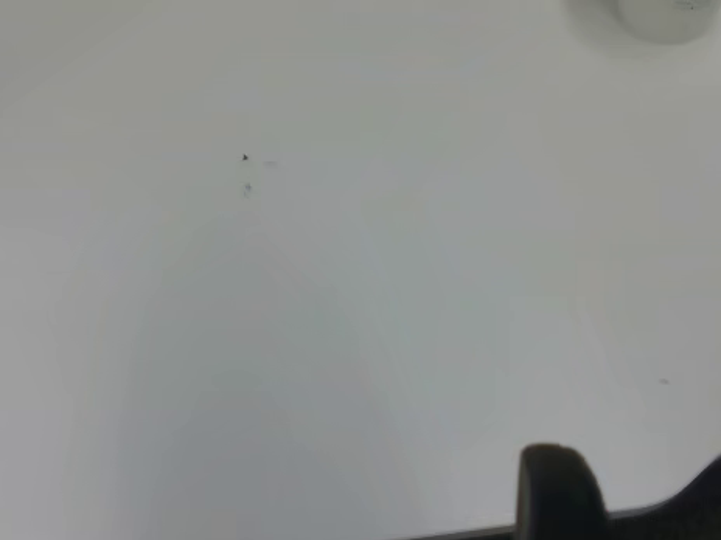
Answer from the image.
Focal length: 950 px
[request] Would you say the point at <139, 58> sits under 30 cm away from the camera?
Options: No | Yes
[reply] No
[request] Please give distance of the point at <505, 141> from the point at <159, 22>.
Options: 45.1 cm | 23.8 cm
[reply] 23.8 cm
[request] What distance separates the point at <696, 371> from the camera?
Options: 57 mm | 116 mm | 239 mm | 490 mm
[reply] 490 mm
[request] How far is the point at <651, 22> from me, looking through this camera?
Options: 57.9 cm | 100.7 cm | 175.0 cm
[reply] 57.9 cm
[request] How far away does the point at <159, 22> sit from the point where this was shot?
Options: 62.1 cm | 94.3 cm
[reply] 62.1 cm
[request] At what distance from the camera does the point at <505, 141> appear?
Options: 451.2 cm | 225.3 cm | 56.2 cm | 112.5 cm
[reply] 56.2 cm
